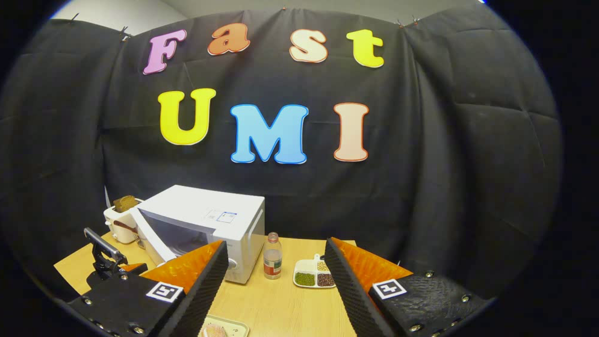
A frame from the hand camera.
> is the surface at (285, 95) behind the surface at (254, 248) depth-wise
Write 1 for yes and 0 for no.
1
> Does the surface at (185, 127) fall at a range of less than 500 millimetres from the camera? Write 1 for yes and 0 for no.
0
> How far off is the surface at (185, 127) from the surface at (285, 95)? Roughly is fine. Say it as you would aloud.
Five hundred nineteen millimetres
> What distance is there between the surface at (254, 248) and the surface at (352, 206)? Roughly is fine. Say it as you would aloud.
Five hundred seventeen millimetres
